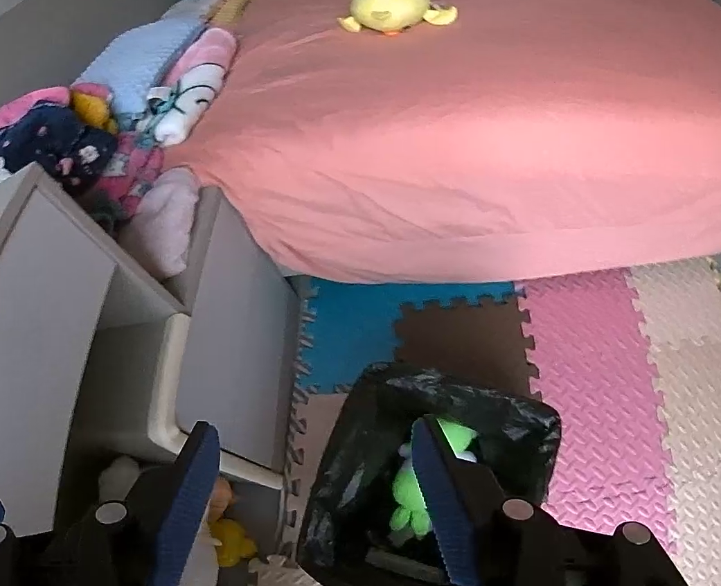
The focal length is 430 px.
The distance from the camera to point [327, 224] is 79.1 centimetres.
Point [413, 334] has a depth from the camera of 95.0 centimetres.
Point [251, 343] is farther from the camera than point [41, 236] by 45.6 centimetres.
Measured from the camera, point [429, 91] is 67.1 centimetres away.
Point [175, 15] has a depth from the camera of 113.2 centimetres.
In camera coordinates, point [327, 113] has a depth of 69.8 centimetres.
